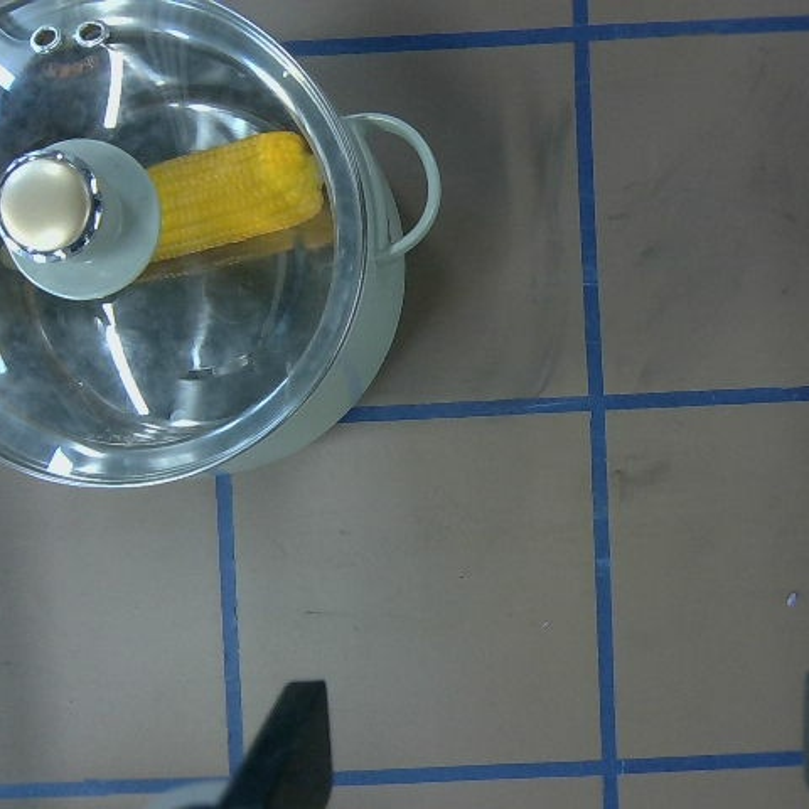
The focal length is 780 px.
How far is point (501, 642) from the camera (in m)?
0.506
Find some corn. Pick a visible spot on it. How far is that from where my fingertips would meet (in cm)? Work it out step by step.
Where the fingertips would meet: pixel (561, 692), depth ≈ 16.0 cm
Corn: pixel (246, 189), depth ≈ 40.7 cm
Forward = object depth − fingertip depth = 40.7 − 16.0 = 24.7 cm
Right of the fingertips ≈ -14.8 cm
Down from the fingertips ≈ -17.0 cm
Straight-line distance = √(forward² + right² + down²) = √(24.7² + (-14.8)² + (-17.0)²) = 33.4 cm
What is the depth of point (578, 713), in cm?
50.6
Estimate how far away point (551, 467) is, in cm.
50.3
